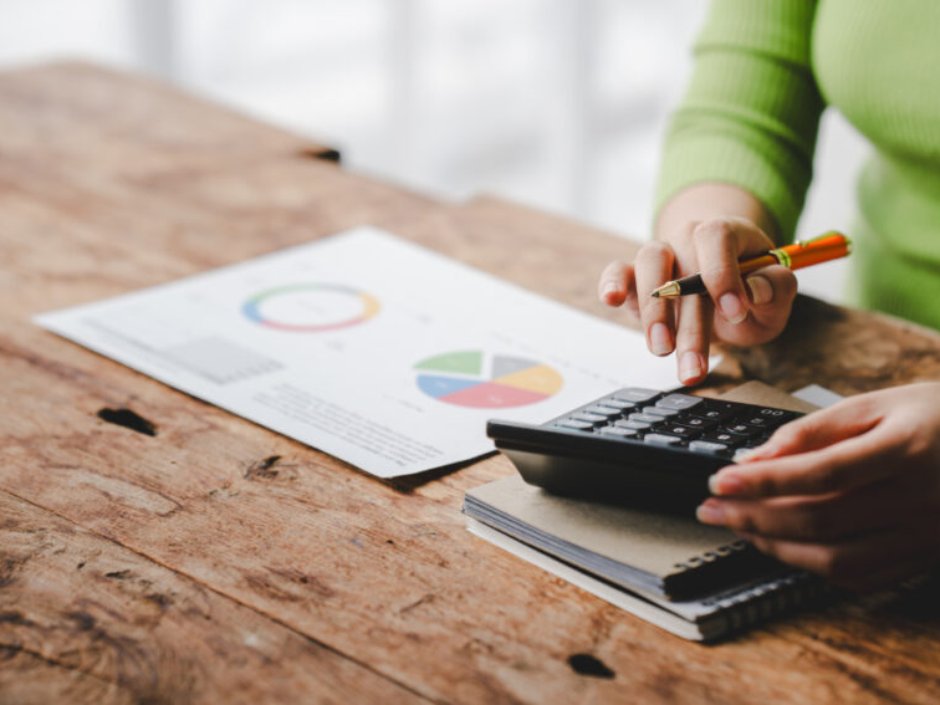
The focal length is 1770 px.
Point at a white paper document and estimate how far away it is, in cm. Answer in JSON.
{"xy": [367, 350], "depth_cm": 85.3}
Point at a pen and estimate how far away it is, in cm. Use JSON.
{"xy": [772, 256], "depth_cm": 83.7}
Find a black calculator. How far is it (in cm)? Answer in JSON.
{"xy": [635, 445], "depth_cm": 66.4}
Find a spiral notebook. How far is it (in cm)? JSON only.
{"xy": [667, 552], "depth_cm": 65.7}
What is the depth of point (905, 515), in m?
0.646
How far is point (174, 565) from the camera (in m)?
0.679
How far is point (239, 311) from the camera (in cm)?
89.4
